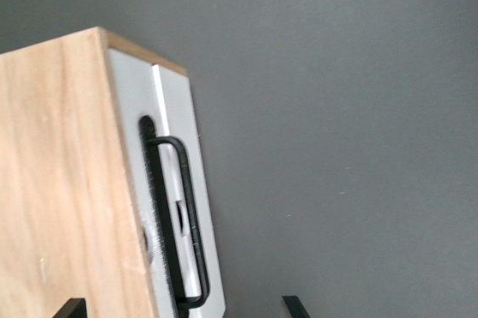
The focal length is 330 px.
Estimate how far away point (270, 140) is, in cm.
42.9
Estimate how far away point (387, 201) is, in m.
0.408
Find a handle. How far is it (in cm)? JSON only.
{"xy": [184, 303], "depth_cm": 32.4}
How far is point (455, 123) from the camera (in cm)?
37.4
